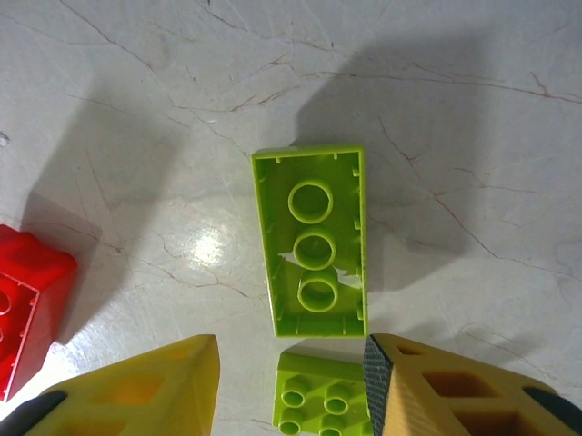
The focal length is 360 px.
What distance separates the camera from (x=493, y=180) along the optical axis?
0.11 meters

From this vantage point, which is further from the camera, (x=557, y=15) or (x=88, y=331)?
(x=88, y=331)

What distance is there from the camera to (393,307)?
0.425 ft

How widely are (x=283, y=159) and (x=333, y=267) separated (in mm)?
39

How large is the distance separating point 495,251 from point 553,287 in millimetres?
24

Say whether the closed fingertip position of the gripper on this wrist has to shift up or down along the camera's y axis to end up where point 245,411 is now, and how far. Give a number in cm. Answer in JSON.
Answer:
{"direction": "down", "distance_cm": 5.0}

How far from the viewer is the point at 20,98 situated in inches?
4.64

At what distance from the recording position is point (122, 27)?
0.347 feet

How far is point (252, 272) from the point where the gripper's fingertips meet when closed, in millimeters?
44

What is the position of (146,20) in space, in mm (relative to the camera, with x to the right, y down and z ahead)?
(-41, -59, 104)

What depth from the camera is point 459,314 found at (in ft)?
0.42

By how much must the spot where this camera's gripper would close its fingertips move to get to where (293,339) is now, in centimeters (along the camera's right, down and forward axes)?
(0.1, 1.2, 4.7)

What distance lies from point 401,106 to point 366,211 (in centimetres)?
3.4

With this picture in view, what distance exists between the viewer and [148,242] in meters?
0.13

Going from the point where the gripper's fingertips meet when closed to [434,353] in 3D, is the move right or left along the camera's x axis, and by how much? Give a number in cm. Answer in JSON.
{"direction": "right", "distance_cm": 3.0}

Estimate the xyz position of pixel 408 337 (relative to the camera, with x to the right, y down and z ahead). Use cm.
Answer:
(4.6, 4.4, 13.3)

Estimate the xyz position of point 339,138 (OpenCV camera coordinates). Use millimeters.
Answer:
(16, -25, 110)

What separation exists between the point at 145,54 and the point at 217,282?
0.08m

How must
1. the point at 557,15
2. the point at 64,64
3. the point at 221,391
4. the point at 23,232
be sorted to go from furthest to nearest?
1. the point at 221,391
2. the point at 23,232
3. the point at 64,64
4. the point at 557,15

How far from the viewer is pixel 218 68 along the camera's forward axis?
0.350 feet

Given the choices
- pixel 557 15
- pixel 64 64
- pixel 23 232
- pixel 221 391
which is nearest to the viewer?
pixel 557 15

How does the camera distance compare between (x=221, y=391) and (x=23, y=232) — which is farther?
(x=221, y=391)

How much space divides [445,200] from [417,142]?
0.069 ft

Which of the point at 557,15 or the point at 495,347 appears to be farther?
the point at 495,347

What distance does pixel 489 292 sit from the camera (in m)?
0.12

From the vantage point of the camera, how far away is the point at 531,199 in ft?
0.36

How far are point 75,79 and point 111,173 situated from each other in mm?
31
